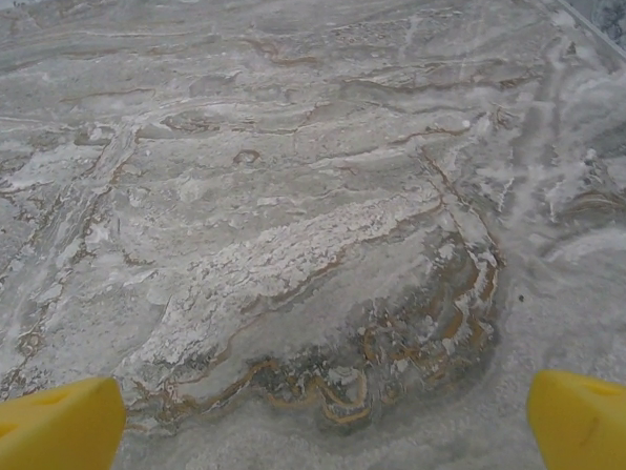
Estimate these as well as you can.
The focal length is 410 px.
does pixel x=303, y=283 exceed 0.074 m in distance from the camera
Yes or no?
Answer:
Yes
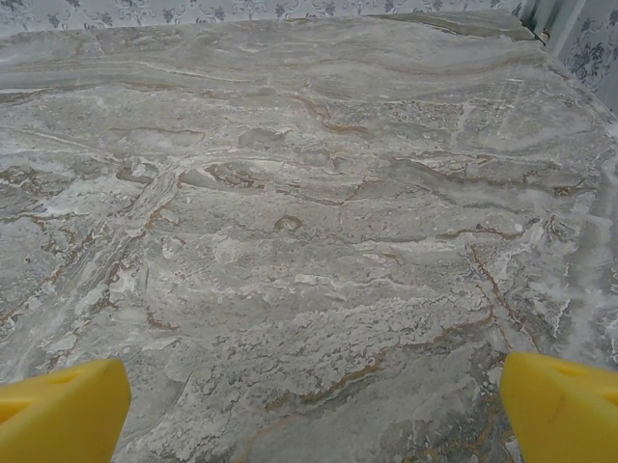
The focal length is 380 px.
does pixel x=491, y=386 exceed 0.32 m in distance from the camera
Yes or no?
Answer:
No
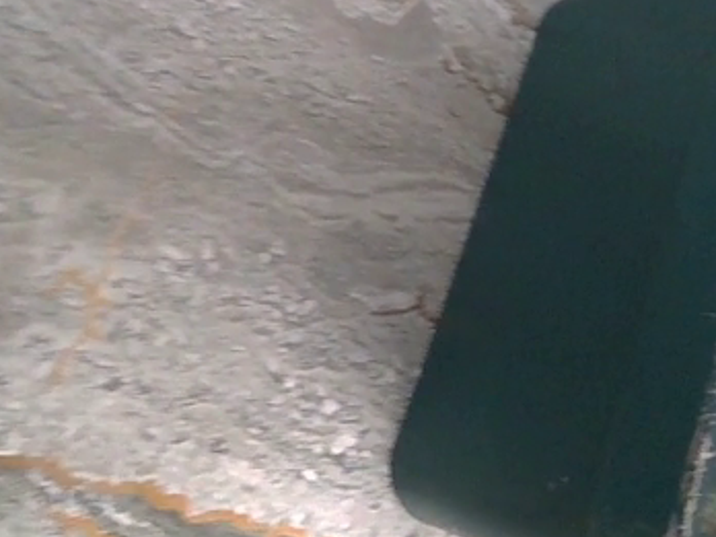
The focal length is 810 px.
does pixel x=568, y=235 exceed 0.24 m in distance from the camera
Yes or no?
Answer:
No
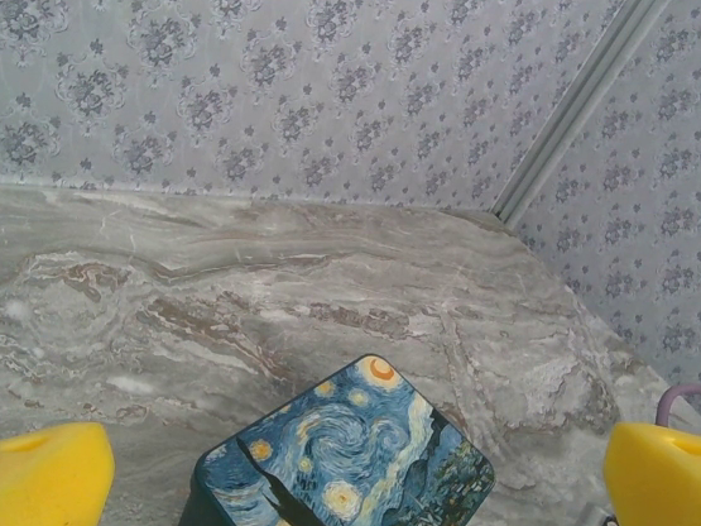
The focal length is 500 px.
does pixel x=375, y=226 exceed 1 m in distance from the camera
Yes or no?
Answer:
No
